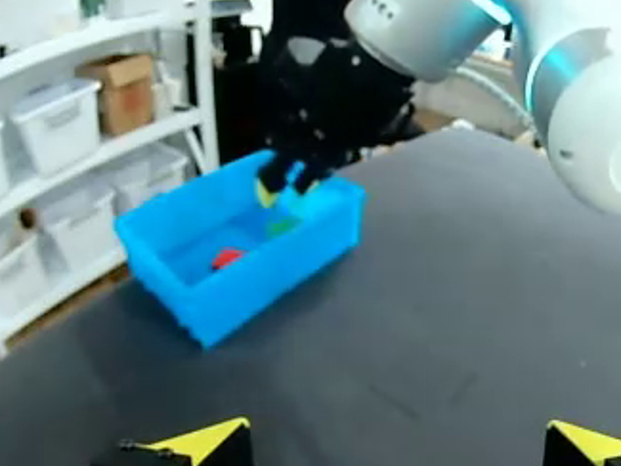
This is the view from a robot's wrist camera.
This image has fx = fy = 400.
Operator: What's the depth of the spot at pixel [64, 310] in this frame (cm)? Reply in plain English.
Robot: The estimated depth of the spot at pixel [64, 310] from the camera is 133.8 centimeters.
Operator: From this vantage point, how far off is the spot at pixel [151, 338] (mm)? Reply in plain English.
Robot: The distance from the camera to the spot at pixel [151, 338] is 357 millimeters.
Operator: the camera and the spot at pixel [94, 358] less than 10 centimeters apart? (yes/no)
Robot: no
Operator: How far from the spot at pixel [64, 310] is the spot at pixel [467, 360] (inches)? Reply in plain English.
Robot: The vector from the spot at pixel [467, 360] to the spot at pixel [64, 310] has a length of 59.5 inches.
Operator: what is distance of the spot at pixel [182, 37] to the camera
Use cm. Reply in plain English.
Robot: The spot at pixel [182, 37] has a depth from the camera of 165.4 centimeters.
